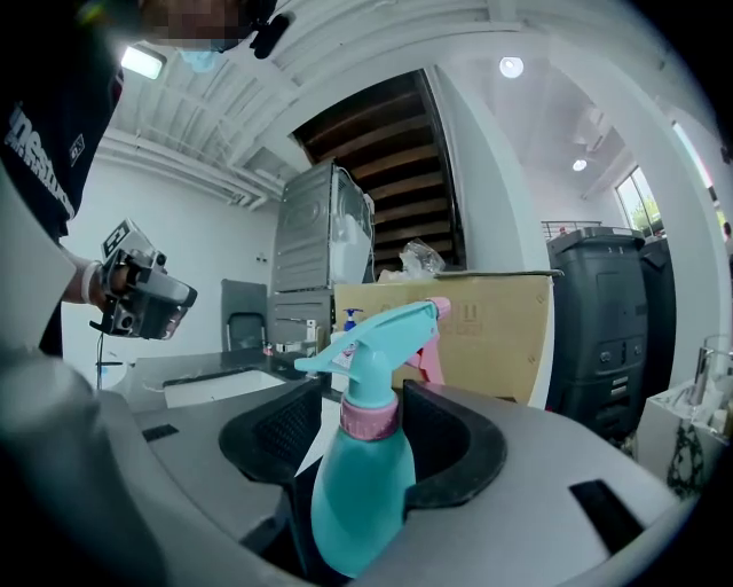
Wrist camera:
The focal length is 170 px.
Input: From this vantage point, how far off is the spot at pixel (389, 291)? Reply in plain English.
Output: The depth is 39.9 cm.
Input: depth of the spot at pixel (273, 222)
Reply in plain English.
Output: 251.0 cm.
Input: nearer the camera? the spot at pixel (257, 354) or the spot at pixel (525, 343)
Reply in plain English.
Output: Should be the spot at pixel (525, 343).
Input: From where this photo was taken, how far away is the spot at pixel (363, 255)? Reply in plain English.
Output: 109.1 cm.
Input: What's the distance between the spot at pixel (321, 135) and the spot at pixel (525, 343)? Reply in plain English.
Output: Straight line: 206.3 cm.
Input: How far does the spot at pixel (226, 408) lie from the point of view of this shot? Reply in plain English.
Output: Roughly 4.7 cm.
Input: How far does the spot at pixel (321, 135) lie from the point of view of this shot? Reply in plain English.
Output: Somewhere near 130.3 cm.
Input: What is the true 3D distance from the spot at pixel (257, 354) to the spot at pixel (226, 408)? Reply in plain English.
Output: approx 81.4 cm
